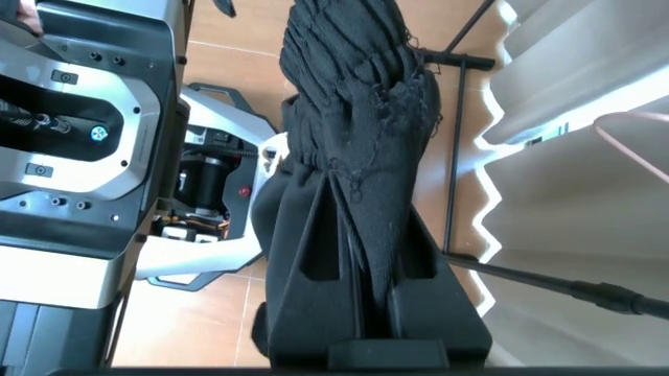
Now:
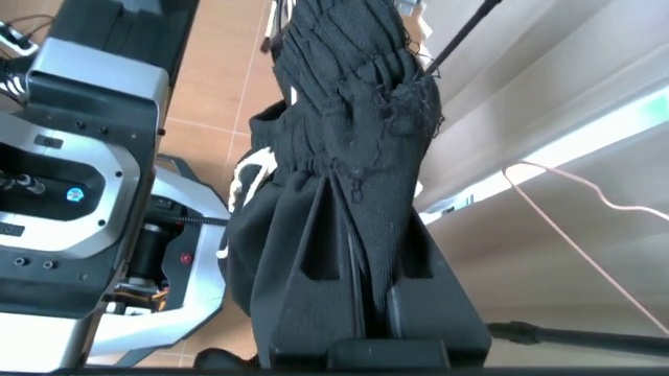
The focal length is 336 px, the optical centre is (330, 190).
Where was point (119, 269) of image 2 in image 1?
[152, 210]
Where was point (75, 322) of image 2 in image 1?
[108, 262]
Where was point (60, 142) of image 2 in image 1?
[75, 77]
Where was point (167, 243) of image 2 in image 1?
[226, 177]
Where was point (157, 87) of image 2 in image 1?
[168, 5]
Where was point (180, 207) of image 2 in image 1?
[236, 140]
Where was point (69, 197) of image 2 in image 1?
[94, 137]
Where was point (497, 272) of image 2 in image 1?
[587, 217]
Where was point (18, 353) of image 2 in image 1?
[62, 288]
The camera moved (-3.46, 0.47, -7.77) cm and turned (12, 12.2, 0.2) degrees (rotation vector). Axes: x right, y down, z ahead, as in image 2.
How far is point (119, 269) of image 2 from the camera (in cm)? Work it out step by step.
Match in image 1: (152, 210)
Lens distortion: small
With the camera's turn undone = (152, 210) rotated by (-12, -12.2, -0.2) degrees = (37, 293)
Shift in x = 37 - 119 = -82 px
Pixels from centre = 37 - 330 = -293 px
Depth = (focal length * move right - pixels from centre * move ahead) / shift = (336 * (-3.46) - (-293) * (-7.77)) / (-82) = (-1162.56 - 2276.61) / (-82) = -3439.17 / (-82) = 41.9 cm
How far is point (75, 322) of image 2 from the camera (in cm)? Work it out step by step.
Match in image 1: (108, 262)
Lens distortion: small
With the camera's turn undone = (108, 262) rotated by (-12, -12.2, -0.2) degrees = (-39, 366)
Shift in x = -39 - 75 = -114 px
Pixels from centre = -39 - 330 = -369 px
Depth = (focal length * move right - pixels from centre * move ahead) / shift = (336 * (-3.46) - (-369) * (-7.77)) / (-114) = (-1162.56 - 2867.13) / (-114) = -4029.69 / (-114) = 35.3 cm
